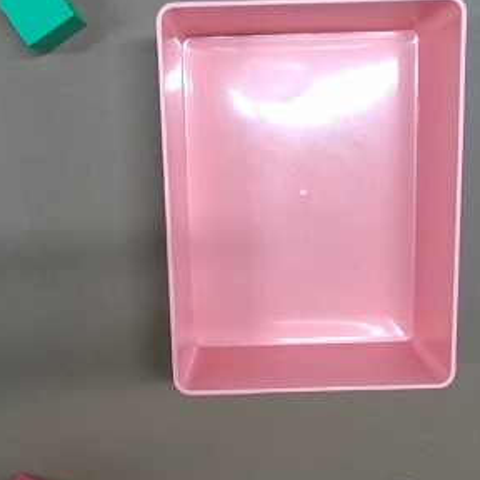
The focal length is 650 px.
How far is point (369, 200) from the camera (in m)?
0.623
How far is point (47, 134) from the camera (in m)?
0.616
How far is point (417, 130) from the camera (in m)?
0.608
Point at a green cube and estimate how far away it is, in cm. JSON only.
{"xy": [35, 2], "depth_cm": 54.5}
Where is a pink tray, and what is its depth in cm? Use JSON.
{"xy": [312, 114], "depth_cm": 60.9}
